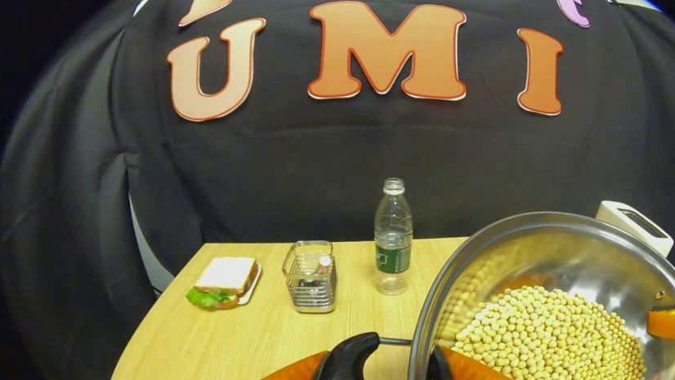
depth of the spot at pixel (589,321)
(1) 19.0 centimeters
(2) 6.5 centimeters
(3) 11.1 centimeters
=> (3)
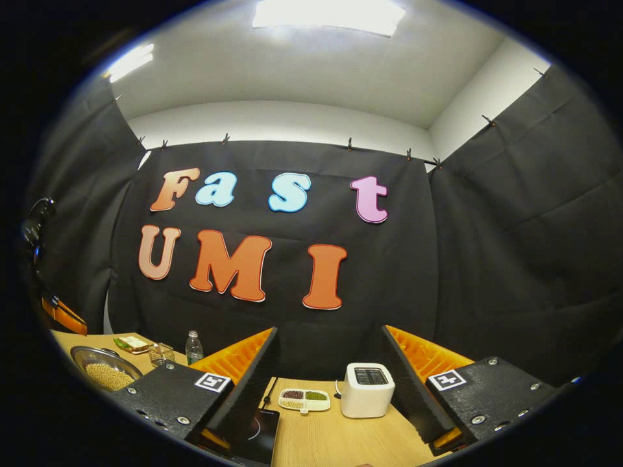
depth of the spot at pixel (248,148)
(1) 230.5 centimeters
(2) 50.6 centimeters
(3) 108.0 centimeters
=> (3)
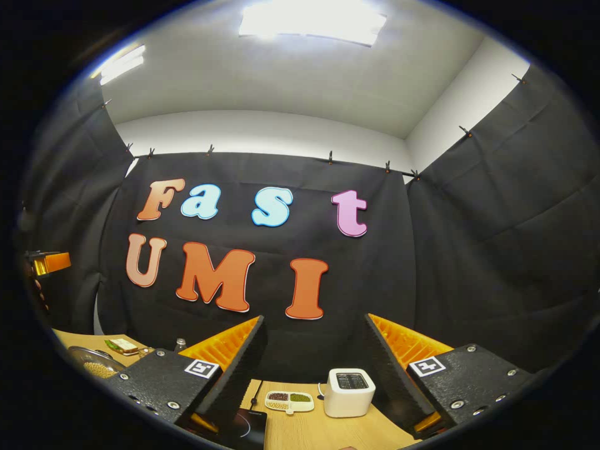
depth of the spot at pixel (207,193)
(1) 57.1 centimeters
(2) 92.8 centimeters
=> (2)
